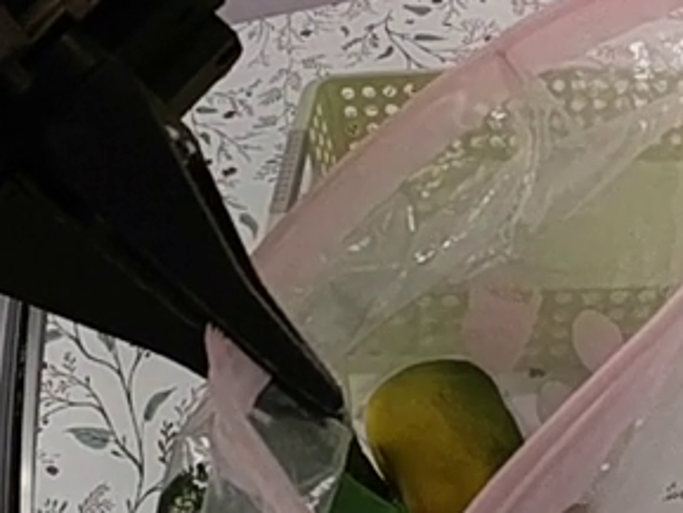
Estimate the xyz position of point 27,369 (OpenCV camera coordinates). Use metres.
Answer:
(-0.215, 0.074, 0.518)

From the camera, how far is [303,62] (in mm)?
744

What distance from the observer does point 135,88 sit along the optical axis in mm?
135

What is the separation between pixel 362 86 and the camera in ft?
1.849

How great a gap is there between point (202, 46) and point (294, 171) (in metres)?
0.311

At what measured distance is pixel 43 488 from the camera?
450mm

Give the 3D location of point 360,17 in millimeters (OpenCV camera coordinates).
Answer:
(17, -241, 792)

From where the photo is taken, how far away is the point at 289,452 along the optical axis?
0.154 meters

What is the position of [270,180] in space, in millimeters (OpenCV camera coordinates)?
(-55, -58, 620)

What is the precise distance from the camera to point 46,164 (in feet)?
0.443

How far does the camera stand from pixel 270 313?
0.149 m

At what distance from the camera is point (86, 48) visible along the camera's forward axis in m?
0.135

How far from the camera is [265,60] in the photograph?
0.757m
